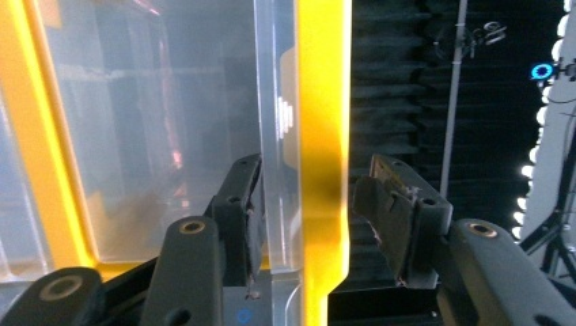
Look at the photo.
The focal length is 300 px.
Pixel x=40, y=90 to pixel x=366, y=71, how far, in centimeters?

It comes to 213 cm.

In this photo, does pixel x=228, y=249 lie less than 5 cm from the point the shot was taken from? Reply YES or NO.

NO.

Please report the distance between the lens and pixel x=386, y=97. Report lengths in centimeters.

It's about 207 cm away.

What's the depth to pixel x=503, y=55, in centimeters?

Its depth is about 202 cm.

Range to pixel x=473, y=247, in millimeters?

I'd say 59 mm.

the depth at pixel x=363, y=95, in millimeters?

The depth is 2065 mm.

